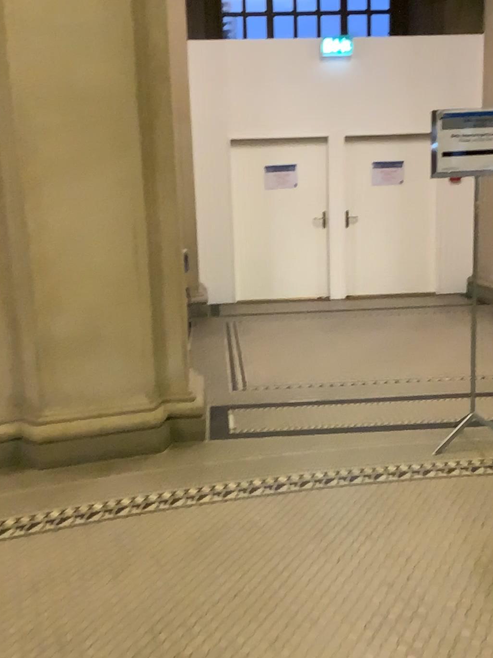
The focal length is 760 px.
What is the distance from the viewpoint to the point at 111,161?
394 centimetres

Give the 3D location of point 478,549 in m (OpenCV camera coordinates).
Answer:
(0.89, 0.85, 2.89)

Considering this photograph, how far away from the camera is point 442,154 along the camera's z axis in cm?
383

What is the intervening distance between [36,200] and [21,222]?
0.14 m

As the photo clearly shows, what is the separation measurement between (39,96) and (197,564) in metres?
2.36

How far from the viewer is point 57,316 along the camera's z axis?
3978 mm

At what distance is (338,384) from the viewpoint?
4.94 m

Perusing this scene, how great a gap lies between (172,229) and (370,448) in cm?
162

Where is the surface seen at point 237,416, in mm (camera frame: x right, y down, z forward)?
(-55, 533, 4630)

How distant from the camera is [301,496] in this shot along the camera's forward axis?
350 centimetres

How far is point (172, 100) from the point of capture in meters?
4.12

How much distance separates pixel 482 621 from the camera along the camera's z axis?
7.88ft

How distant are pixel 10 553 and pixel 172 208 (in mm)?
2029

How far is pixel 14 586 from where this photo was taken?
2781 millimetres

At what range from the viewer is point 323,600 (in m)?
2.59

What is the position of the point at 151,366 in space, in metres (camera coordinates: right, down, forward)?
(-0.52, 0.21, 4.23)

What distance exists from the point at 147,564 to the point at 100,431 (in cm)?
130

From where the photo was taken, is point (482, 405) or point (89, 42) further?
point (482, 405)

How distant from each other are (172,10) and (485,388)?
2.93m
